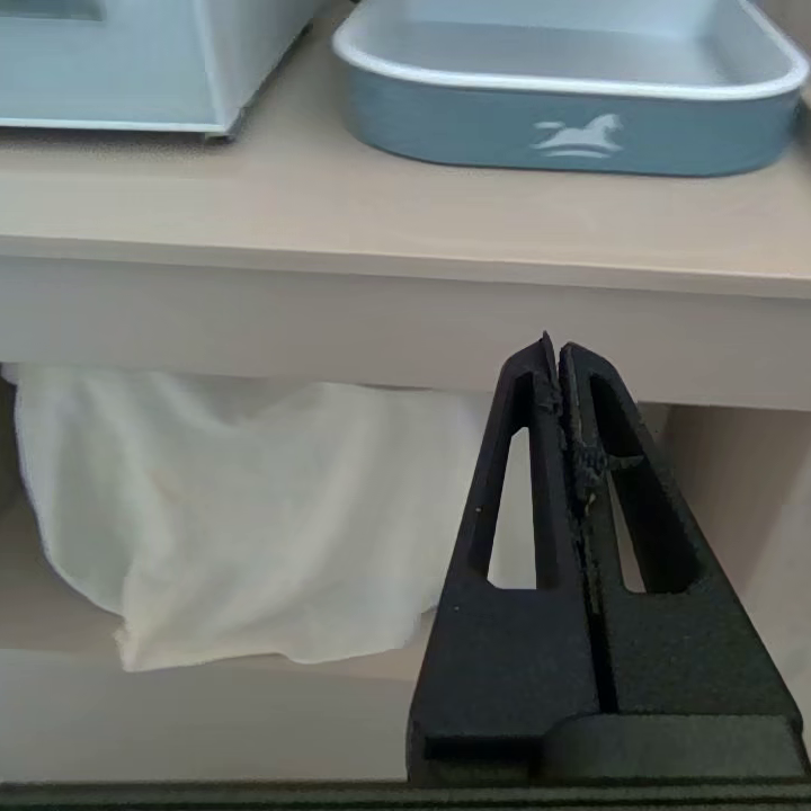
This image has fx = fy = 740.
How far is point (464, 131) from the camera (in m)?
0.481
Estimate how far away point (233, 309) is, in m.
0.441
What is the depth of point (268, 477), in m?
0.668
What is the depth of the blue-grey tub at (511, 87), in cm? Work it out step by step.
Physical size ≈ 30.1 cm
Endpoints: (349, 87), (800, 87)
Size in the image = 800 - 349 = 451 px
Depth = focal length · physical size / size in the image = 740 · 30.1 / 451 = 49.4 cm
